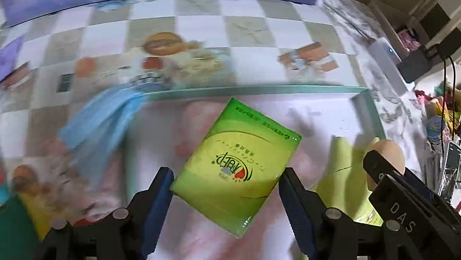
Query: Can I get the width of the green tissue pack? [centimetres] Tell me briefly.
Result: 4.4 centimetres
